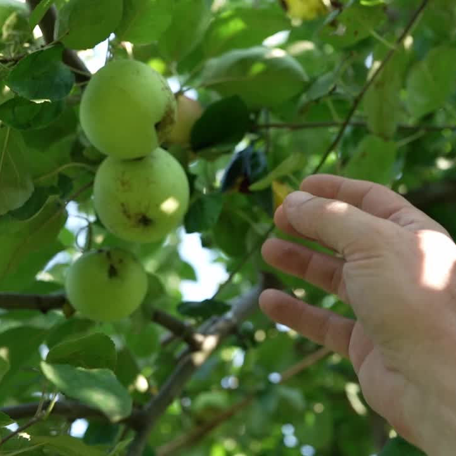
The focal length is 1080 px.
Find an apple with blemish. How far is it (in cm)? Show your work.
Pixel: (126, 109)
Endpoints: (122, 158), (132, 60)
Span in the image = sqrt((132 - 122)^2 + (158 - 60)^2) = 99 px
Physical span: about 6.6 cm
Depth = focal length * physical span / span in the image = 1080 * 6.6 / 99 = 72.0 cm
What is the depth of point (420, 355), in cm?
61.1
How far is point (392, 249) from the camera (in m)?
0.62
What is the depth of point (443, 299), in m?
0.61
